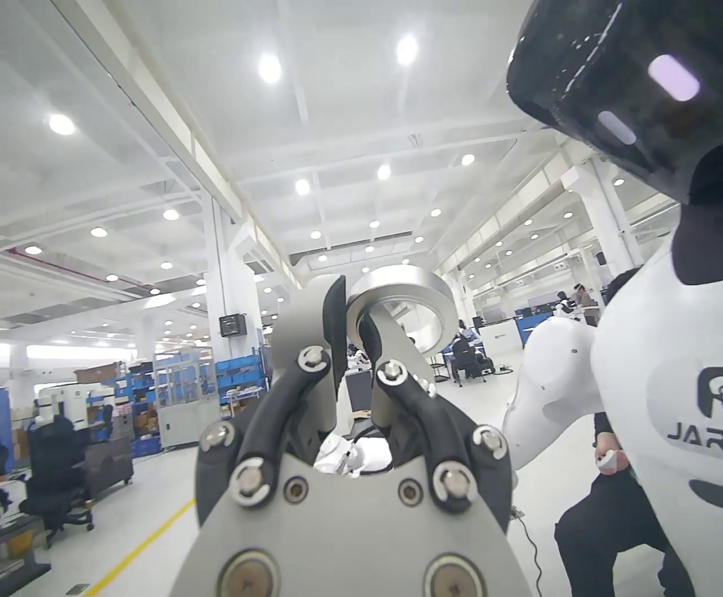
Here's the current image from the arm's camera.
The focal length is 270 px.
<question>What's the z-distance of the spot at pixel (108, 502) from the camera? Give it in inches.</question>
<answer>119.5 inches</answer>
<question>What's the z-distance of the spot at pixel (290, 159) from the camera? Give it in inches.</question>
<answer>215.5 inches</answer>
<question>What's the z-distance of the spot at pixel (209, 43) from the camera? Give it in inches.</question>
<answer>137.8 inches</answer>
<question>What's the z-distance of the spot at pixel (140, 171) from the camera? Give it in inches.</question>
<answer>188.3 inches</answer>
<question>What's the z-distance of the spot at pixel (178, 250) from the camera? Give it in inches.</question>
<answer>267.1 inches</answer>
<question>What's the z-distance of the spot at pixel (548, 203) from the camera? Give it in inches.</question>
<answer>287.1 inches</answer>
